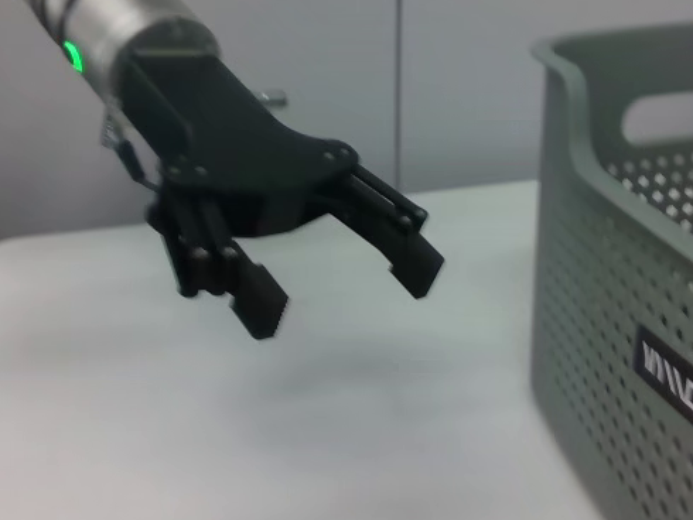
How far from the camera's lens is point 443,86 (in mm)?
756

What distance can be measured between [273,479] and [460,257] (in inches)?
10.38

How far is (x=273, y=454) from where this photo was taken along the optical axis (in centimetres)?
43.6

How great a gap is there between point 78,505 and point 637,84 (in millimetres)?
347

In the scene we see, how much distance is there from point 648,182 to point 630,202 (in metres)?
0.161

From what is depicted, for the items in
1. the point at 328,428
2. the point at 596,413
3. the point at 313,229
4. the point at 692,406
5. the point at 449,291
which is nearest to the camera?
the point at 692,406

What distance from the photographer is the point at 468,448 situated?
0.434m

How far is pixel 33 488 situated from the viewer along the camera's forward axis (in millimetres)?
421

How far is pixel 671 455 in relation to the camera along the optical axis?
32.3 cm

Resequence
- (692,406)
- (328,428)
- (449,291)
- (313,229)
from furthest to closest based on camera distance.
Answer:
(313,229)
(449,291)
(328,428)
(692,406)

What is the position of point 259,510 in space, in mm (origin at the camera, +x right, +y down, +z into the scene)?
(-40, 116, 400)

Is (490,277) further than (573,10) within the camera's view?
No

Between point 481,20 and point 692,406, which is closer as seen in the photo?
point 692,406

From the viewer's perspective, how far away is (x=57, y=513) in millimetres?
405

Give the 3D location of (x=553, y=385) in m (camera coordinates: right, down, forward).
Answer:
(0.103, 0.062, 0.432)

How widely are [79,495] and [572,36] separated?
32.8 cm

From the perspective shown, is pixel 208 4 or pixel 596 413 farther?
pixel 208 4

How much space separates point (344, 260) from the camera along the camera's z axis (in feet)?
2.078

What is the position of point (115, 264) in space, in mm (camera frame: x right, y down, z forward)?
(-173, 4, 642)

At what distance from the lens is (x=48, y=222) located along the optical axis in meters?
0.764

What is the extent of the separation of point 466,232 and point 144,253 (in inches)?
9.81

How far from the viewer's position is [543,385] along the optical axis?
1.467 ft

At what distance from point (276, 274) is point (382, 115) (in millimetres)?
217
